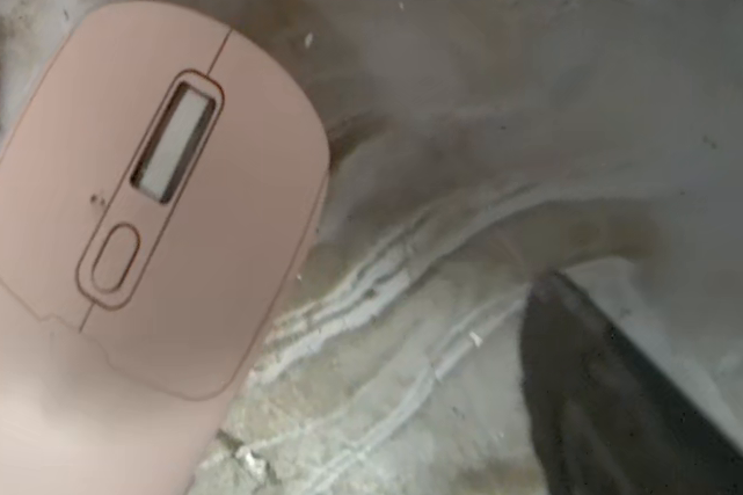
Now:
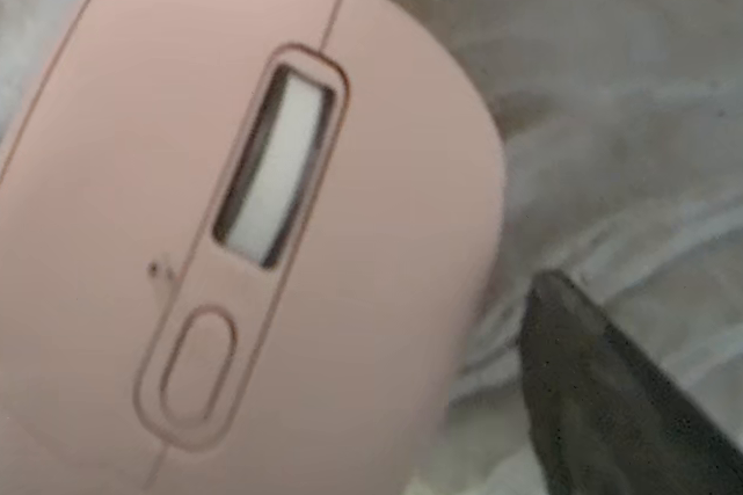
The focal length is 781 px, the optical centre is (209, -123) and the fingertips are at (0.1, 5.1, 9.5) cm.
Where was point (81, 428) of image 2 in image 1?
[43, 295]
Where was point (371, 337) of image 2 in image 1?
[231, 250]
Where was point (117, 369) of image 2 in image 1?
[66, 260]
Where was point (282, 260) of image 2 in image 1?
[173, 197]
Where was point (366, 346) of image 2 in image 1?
[228, 255]
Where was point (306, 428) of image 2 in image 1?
[186, 301]
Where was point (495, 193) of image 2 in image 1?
[322, 163]
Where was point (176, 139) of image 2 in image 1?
[110, 126]
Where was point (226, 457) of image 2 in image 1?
[130, 311]
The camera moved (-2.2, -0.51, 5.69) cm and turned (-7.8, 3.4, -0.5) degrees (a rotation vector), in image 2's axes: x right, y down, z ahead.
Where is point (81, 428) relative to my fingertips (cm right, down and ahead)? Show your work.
In image 1: (43, 295)
Lens distortion: small
Corrected for the turn = (43, 295) rotated by (7.8, -3.4, 0.5) degrees = (2, 170)
Disparity in y = 170 - 428 = -258 px
Pixels from centre = 170 - (-123) = 293 px
Depth = (focal length × move down - pixels from centre × move ahead) / disparity = (781 × (-0.51) - 293 × 5.69) / (-258) = (-398.31 - 1667.17) / (-258) = -2065.48 / (-258) = 8.0 cm
Right of the camera ≈ -1.3 cm
Down from the camera ≈ 5.3 cm
Offset = (right, down, depth) - fingertips = (-1.3, 5.3, 8.0) - (0.1, 5.1, 9.5) = (-1.4, 0.2, -1.5) cm
Is that point where the fingertips would close? yes
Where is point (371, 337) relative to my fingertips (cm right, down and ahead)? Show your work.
In image 1: (231, 250)
Lens distortion: small
Corrected for the turn = (231, 250) rotated by (7.8, -3.4, 0.5) degrees = (182, 127)
Disparity in y = 127 - 337 = -210 px
Pixels from centre = 127 - (-123) = 250 px
Depth = (focal length × move down - pixels from centre × move ahead) / disparity = (781 × (-0.51) - 250 × 5.69) / (-210) = (-398.31 - 1422.5) / (-210) = -1820.81 / (-210) = 8.7 cm
Right of the camera ≈ 1.8 cm
Down from the camera ≈ 4.8 cm
Offset = (right, down, depth) - fingertips = (1.8, 4.8, 8.7) - (0.1, 5.1, 9.5) = (1.7, -0.3, -0.8) cm
Is that point where the fingertips would close? yes
